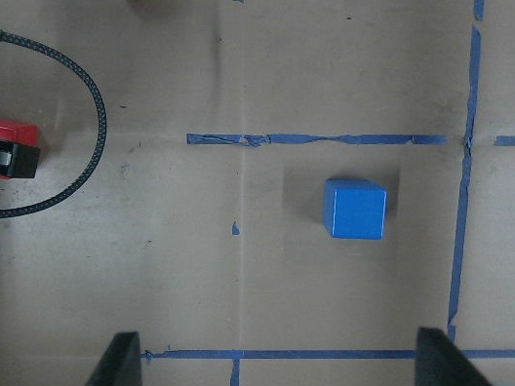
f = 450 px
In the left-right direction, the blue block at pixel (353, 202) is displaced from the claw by 9 cm right.
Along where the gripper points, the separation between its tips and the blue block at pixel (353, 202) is 26 cm.
